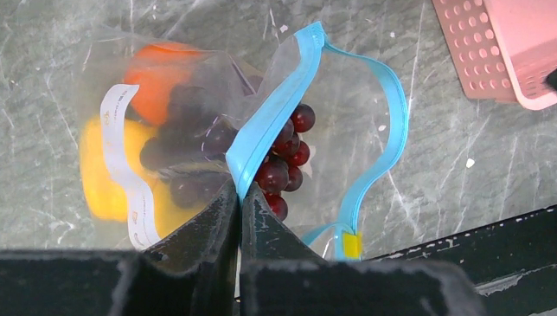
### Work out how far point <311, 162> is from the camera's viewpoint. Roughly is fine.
Around 39 cm

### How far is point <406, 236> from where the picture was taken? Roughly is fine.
Around 41 cm

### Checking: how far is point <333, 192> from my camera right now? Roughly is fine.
Around 39 cm

